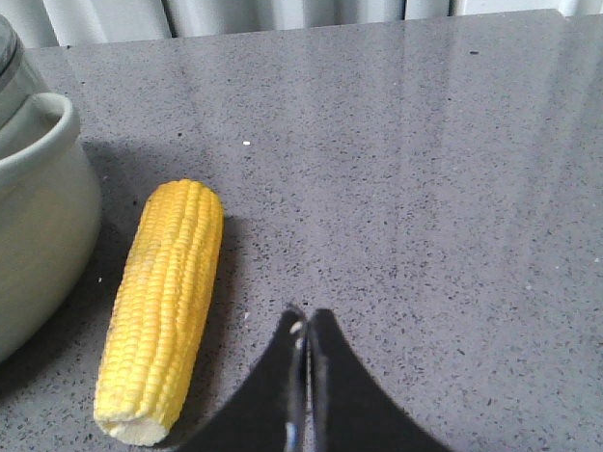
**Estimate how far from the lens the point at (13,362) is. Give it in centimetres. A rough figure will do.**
27 centimetres

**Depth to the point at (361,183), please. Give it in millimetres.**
361 millimetres

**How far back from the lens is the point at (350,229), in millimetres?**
326 millimetres

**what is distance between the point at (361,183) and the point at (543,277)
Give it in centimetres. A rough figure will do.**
14 centimetres

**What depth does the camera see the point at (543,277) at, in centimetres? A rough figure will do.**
28 centimetres

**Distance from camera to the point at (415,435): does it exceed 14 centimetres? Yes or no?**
no

